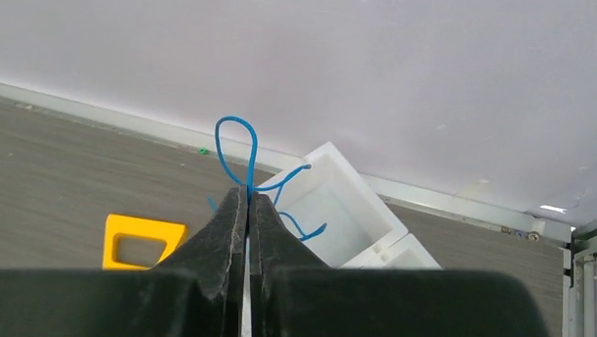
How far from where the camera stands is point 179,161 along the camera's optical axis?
0.528 m

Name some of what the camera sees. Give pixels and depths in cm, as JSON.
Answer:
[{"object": "tray", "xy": [333, 201], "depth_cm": 48.9}]

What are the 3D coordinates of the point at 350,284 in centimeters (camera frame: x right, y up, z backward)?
(0.4, -0.9, -3.5)

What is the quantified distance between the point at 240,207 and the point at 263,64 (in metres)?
0.293

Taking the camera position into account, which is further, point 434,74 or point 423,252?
point 423,252

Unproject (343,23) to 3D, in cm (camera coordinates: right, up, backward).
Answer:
(3.4, 11.2, -32.6)

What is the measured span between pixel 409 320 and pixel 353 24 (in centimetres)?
31.8

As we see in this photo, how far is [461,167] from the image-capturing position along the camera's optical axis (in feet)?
1.523

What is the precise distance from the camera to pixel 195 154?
20.98 inches

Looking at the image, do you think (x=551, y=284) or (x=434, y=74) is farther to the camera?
(x=551, y=284)

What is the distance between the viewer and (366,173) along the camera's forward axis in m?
0.535

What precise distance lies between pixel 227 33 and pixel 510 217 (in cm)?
38.0

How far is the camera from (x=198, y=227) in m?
0.490

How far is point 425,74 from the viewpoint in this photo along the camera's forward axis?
13.92 inches

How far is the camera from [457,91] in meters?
0.362

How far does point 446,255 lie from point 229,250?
0.428 metres

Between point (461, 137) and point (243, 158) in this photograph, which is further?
point (243, 158)

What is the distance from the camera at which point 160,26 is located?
384mm
